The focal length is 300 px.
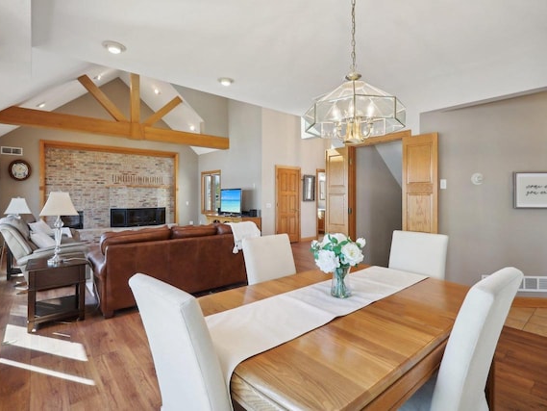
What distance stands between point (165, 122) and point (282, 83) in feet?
25.7

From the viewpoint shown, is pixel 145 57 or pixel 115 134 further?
pixel 115 134

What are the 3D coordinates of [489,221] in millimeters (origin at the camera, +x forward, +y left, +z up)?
(3392, -2514, -189)

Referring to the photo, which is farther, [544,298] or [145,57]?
[544,298]

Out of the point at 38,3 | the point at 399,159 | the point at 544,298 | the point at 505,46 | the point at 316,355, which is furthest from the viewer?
the point at 399,159

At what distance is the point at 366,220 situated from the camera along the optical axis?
4810 millimetres

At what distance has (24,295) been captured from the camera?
370cm

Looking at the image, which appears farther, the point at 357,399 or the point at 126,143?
the point at 126,143

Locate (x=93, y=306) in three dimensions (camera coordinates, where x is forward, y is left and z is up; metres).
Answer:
(3.35, 2.02, -1.14)

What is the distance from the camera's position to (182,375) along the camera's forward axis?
100 cm

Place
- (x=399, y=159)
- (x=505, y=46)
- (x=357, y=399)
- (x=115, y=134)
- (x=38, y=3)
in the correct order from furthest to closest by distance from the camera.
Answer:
(x=115, y=134), (x=399, y=159), (x=505, y=46), (x=38, y=3), (x=357, y=399)

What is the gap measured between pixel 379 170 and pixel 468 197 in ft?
5.47

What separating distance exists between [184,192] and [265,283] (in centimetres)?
834

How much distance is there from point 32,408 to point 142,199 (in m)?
7.91

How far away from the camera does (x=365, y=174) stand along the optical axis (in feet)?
15.6

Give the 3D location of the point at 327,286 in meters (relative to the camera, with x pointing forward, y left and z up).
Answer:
(1.82, -0.33, -0.50)

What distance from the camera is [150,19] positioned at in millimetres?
1983

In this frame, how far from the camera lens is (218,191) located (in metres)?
9.00

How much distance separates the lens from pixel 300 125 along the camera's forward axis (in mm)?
8013

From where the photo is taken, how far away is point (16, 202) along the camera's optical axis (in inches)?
213

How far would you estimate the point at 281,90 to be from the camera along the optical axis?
3.23m

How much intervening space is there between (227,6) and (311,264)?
4.33 meters

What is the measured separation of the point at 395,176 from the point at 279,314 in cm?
453
